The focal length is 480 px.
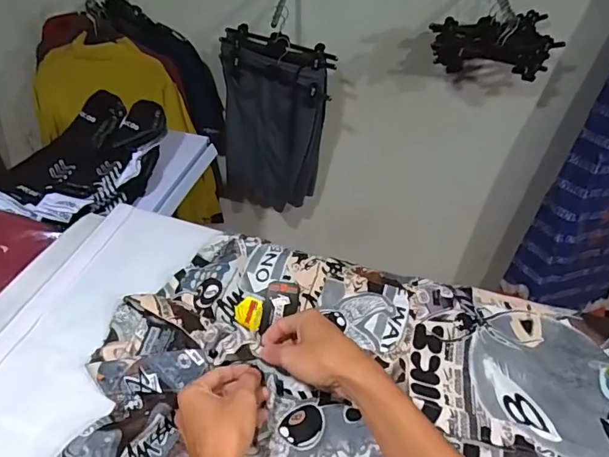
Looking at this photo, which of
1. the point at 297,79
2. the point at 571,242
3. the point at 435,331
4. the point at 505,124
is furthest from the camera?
the point at 505,124

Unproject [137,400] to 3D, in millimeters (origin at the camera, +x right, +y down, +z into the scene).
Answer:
(-185, 190, 520)

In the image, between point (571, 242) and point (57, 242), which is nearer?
point (57, 242)

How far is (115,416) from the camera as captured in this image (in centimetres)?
50.8

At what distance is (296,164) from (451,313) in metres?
0.927

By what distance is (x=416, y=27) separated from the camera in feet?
4.852

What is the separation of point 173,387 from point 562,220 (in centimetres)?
126.6

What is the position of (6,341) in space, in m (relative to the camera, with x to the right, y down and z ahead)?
(-0.362, 0.137, 0.562)

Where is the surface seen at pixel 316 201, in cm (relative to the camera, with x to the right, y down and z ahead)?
(4.1, -9.8, 176.1)

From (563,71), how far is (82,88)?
1.398m

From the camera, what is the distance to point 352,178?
1.711 m

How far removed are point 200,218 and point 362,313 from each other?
1053 mm

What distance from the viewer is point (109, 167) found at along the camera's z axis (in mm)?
876

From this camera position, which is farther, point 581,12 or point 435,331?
point 581,12

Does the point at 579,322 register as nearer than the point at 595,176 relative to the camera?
Yes

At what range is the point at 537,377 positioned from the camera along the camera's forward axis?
574 mm

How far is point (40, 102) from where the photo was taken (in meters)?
1.337

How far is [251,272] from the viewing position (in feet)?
2.199

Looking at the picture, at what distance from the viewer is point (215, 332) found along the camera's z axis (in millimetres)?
581

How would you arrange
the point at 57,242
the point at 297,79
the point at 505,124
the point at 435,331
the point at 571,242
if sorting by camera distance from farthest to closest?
the point at 505,124
the point at 571,242
the point at 297,79
the point at 57,242
the point at 435,331

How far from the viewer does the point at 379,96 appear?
157.4 centimetres

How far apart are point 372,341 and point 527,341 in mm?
190

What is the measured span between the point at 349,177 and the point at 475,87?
0.491m
